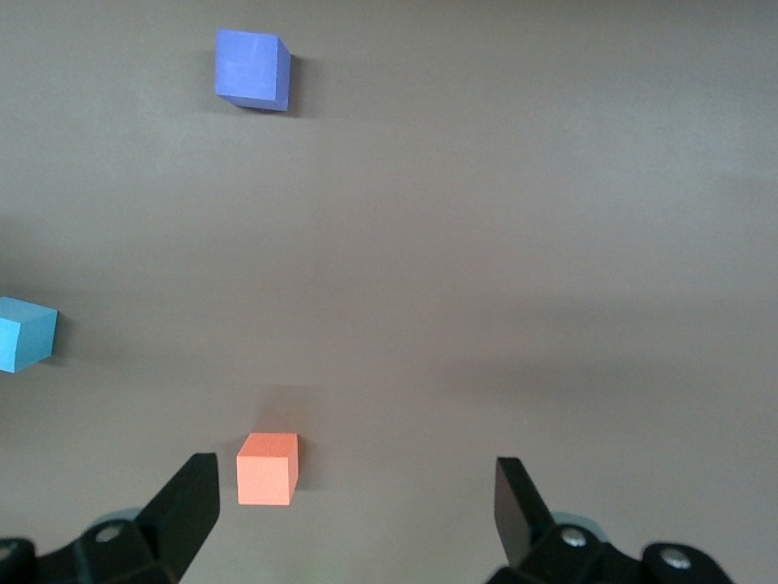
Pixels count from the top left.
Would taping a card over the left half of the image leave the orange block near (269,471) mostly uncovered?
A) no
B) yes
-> A
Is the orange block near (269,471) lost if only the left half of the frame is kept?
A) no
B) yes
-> A
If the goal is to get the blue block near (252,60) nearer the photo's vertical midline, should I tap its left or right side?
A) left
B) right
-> A
